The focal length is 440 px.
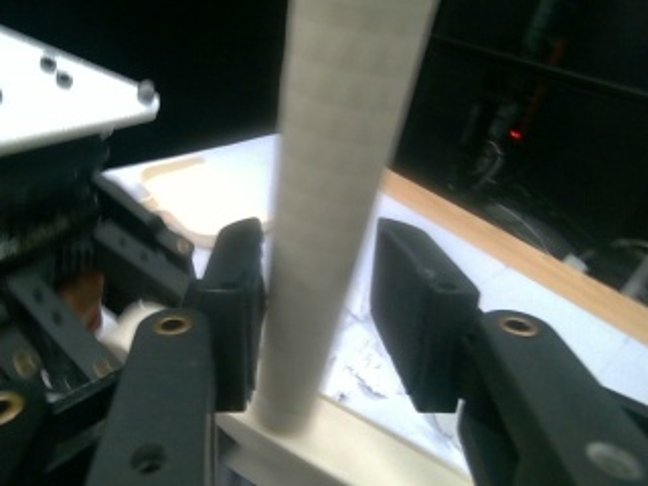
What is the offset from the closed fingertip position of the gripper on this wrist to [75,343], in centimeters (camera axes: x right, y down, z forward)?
(-7.5, 2.5, 1.7)

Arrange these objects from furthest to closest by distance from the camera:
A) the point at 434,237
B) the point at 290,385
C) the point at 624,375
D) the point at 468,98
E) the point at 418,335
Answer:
the point at 468,98 > the point at 434,237 > the point at 624,375 > the point at 290,385 > the point at 418,335

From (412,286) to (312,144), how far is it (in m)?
0.03

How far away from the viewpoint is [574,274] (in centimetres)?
52.3

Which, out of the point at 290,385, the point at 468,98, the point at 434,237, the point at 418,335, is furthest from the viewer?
the point at 468,98

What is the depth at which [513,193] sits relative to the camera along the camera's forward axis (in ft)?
6.63

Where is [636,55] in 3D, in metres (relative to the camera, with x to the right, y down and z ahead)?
(1.010, -0.609, 1.523)

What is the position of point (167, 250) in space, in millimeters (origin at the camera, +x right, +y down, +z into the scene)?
(-63, 3, 172)

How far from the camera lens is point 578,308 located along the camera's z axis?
1.447ft

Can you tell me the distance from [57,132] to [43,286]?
51 millimetres

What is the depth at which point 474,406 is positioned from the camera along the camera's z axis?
72mm

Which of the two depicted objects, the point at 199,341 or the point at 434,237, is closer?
the point at 199,341

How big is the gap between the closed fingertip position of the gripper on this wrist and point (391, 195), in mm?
505

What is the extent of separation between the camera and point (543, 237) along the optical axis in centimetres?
185.0

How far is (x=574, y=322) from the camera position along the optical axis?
423mm

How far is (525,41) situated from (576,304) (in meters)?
1.61

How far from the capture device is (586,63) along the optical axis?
1669 millimetres

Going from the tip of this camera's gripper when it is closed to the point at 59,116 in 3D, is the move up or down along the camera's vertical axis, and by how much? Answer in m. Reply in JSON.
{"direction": "up", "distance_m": 0.046}

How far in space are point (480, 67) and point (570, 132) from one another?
465mm

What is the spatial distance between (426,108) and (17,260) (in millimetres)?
1547

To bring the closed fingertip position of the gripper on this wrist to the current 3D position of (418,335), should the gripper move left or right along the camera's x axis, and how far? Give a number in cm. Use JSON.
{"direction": "right", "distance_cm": 1.8}

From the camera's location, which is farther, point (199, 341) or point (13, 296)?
point (13, 296)

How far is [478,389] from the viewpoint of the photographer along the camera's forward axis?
2.82 inches

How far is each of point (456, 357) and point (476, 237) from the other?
0.50 m

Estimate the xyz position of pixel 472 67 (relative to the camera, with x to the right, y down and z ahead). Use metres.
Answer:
(0.503, -0.598, 1.549)

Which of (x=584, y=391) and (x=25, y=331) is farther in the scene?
(x=25, y=331)

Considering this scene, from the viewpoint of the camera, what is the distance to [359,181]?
0.08 meters
